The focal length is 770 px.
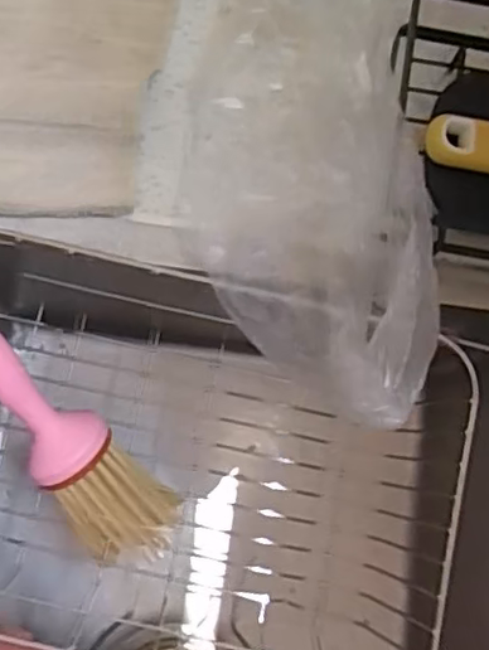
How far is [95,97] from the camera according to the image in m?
0.42

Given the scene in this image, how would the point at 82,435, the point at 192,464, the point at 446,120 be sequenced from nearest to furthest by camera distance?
the point at 446,120 < the point at 82,435 < the point at 192,464

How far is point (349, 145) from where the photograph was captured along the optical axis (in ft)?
1.35

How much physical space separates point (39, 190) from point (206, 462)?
19.5 cm

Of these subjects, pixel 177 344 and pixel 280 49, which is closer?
pixel 280 49

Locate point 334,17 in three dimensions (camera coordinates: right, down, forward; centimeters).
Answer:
(5.1, -17.4, 43.2)

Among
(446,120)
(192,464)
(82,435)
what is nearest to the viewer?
(446,120)

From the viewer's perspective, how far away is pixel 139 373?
0.49 meters

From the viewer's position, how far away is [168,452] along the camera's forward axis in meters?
0.48

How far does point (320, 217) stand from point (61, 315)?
182mm

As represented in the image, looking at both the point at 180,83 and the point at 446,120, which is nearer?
the point at 446,120

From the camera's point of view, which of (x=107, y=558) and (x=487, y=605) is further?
(x=487, y=605)

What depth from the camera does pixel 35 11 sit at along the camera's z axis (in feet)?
1.44

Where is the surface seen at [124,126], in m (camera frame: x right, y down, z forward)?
(-0.067, -0.111, 0.420)

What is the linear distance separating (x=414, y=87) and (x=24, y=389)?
0.891 ft

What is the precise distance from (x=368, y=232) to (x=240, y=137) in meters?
0.10

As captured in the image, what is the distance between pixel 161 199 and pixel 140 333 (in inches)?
3.98

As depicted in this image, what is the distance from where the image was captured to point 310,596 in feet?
1.58

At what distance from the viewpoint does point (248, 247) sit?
0.41m

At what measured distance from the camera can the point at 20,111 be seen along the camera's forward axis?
416 mm

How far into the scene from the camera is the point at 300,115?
43.2cm

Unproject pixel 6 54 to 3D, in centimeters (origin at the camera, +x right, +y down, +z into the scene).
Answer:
(-13.6, -15.5, 42.7)
